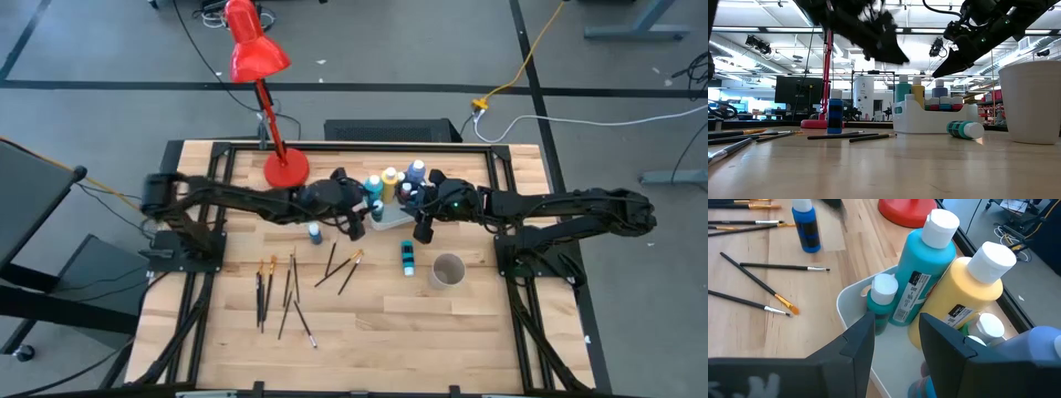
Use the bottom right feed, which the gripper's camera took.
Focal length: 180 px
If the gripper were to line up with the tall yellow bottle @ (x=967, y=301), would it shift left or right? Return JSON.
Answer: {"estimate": "right"}
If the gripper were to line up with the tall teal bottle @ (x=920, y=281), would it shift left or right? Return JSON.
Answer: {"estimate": "right"}
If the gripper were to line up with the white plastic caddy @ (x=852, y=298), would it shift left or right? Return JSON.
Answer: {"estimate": "left"}
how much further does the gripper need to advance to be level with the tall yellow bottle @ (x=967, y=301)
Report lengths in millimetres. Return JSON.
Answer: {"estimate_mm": 45}
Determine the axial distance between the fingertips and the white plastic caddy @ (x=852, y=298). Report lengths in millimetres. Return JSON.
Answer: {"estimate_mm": 108}
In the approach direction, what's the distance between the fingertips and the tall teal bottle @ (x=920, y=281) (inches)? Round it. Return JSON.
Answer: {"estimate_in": 3}
